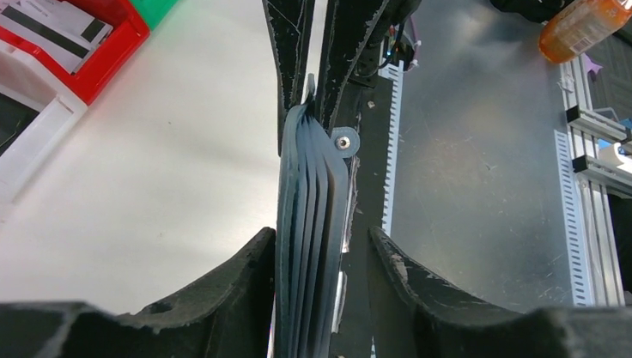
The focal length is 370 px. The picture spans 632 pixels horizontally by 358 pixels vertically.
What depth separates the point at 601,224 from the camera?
2.147ft

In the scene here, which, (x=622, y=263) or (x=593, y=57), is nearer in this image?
(x=622, y=263)

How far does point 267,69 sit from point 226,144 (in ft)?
0.429

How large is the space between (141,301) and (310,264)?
0.322 m

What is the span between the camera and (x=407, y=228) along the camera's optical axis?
50.5cm

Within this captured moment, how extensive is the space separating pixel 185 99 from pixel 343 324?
0.330 meters

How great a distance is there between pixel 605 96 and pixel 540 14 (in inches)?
87.88

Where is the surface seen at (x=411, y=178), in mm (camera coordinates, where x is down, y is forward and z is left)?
(-1, 539, -140)

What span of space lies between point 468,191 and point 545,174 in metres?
0.192

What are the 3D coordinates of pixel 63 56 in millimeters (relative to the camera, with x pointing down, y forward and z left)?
(-131, 404, 270)

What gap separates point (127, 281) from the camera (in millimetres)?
371

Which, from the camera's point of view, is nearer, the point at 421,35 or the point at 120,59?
the point at 120,59

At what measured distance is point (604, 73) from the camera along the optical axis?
254.7 centimetres

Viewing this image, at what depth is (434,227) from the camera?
52.2 centimetres

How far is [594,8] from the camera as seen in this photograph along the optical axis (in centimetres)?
66.6

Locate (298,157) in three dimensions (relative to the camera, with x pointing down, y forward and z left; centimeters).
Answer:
(-0.7, 12.1, 0.6)

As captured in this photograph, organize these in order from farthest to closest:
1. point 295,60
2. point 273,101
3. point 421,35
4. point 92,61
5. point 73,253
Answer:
point 421,35, point 273,101, point 92,61, point 73,253, point 295,60

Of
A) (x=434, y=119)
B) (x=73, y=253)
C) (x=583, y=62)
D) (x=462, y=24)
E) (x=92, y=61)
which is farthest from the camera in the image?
(x=583, y=62)

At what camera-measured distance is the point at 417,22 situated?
666 millimetres

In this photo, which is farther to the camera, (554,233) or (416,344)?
(554,233)

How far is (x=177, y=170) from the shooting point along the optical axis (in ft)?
1.401

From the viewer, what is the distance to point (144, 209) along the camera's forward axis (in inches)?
15.79

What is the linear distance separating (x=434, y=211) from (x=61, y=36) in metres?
0.504
